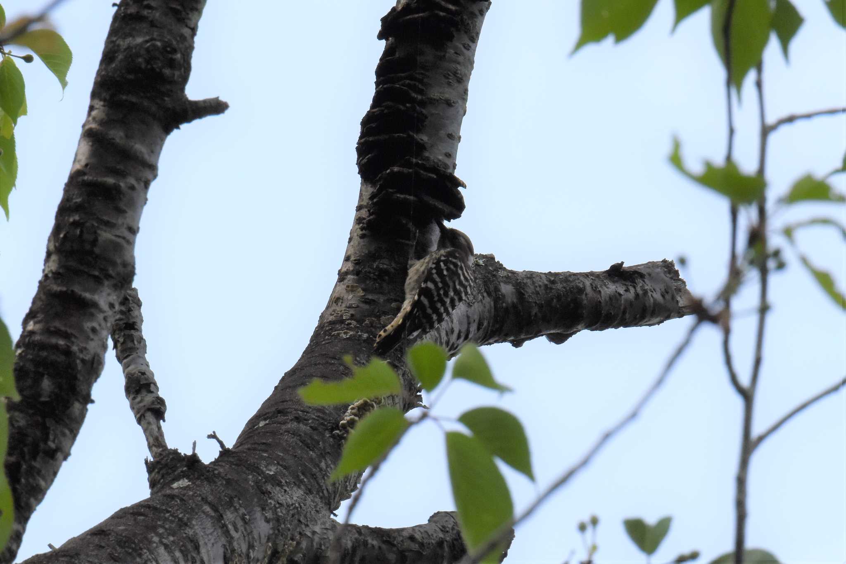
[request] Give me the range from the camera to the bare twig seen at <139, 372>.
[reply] 34.4 inches
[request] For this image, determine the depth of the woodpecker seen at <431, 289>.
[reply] 40.4 inches
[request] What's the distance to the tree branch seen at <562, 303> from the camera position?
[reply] 43.4 inches
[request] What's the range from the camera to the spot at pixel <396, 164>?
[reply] 40.8 inches
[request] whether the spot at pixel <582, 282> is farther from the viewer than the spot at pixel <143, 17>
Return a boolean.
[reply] True
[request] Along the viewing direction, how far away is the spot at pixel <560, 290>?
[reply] 43.5 inches
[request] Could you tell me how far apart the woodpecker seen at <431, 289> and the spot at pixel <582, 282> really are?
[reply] 7.1 inches
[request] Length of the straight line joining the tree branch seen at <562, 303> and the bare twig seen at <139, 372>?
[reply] 16.2 inches
